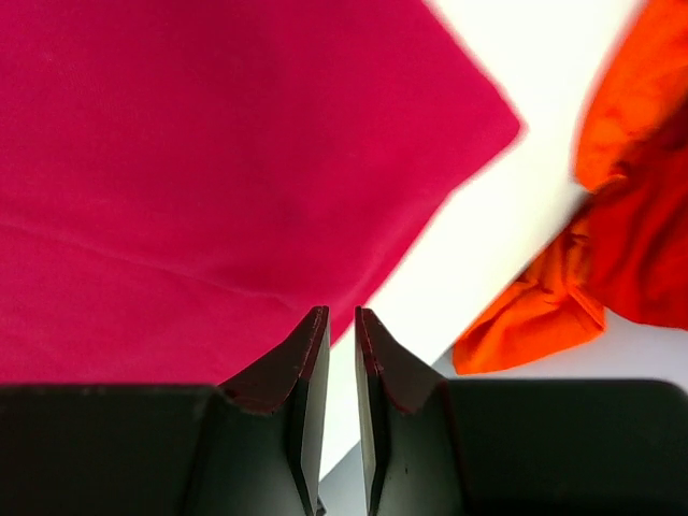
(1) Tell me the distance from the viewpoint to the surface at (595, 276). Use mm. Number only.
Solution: 333
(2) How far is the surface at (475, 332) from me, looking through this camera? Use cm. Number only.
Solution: 42.1
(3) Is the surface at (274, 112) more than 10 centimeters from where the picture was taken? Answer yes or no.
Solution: Yes
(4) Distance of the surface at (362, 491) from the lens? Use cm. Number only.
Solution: 49.0
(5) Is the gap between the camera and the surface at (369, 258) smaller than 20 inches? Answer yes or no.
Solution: Yes
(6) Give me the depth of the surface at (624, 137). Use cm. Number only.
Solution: 29.4
